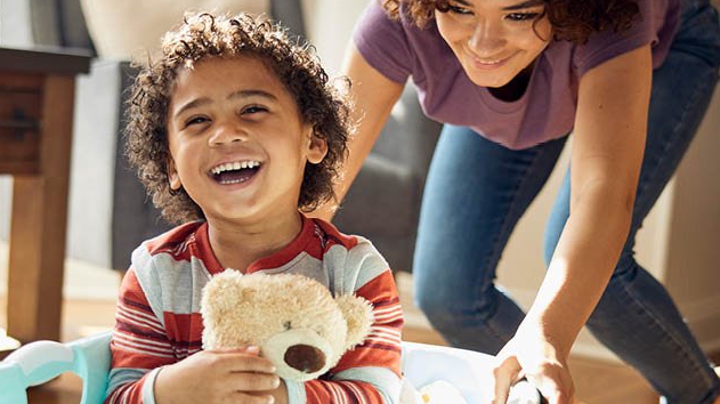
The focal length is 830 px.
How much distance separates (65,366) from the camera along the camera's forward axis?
2.71ft

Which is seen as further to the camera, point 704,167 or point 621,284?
point 704,167

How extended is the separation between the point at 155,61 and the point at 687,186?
1.67 m

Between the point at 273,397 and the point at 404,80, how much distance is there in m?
0.58

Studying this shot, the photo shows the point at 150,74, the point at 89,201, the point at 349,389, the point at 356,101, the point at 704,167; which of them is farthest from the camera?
the point at 704,167

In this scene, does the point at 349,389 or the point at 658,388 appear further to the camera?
the point at 658,388

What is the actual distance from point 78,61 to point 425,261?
2.60 feet

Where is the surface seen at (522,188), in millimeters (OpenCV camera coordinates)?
(257, -21, 1317)

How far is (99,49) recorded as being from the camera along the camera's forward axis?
6.83ft

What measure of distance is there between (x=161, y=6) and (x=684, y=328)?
56.9 inches

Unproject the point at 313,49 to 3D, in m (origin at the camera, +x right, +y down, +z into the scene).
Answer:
(-0.06, -0.19, 1.03)

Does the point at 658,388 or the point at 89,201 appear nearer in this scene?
the point at 658,388

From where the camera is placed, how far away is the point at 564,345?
0.79 meters

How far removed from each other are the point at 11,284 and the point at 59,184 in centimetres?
24

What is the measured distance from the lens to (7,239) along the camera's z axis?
6.80 ft

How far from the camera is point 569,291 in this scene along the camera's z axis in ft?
2.71

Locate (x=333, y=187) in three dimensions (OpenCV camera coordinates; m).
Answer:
(-0.03, -0.02, 1.00)

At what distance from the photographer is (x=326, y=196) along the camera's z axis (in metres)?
0.99

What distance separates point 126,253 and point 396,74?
2.93 feet

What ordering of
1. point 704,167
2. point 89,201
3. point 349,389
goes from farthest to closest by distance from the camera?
point 704,167, point 89,201, point 349,389

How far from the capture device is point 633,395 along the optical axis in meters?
1.96

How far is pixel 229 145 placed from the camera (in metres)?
0.79

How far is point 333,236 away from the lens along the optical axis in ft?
2.91
